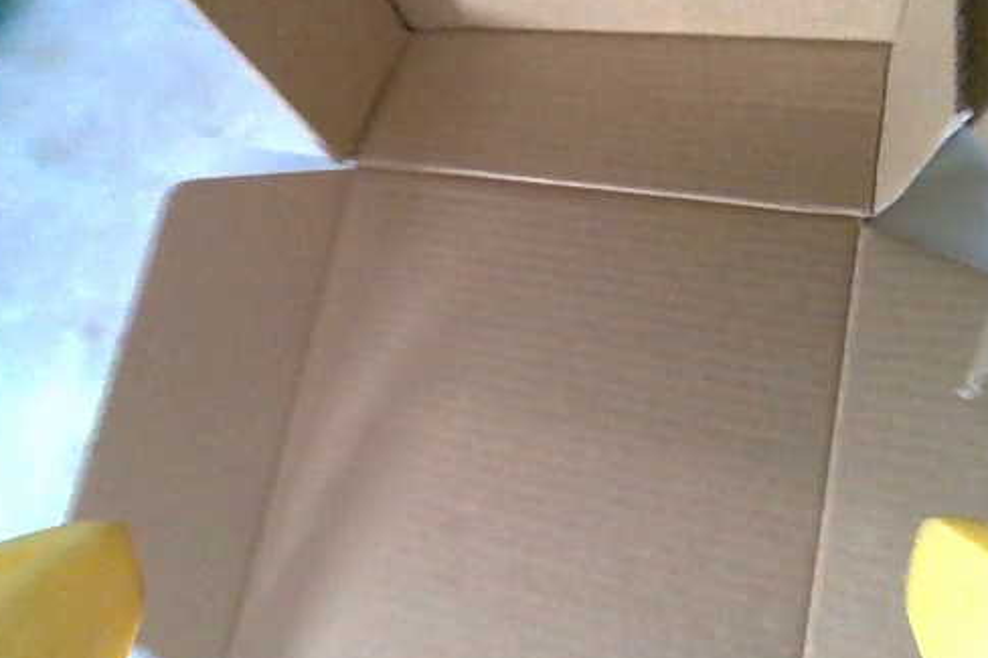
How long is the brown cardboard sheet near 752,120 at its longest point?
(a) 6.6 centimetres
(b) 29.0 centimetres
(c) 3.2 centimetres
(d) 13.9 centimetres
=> (d)
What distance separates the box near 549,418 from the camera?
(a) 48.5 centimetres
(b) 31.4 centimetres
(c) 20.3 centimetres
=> (c)
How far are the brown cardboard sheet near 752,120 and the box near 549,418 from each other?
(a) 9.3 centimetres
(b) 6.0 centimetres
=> (a)
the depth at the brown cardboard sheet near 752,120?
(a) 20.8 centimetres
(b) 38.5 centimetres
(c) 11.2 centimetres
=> (a)
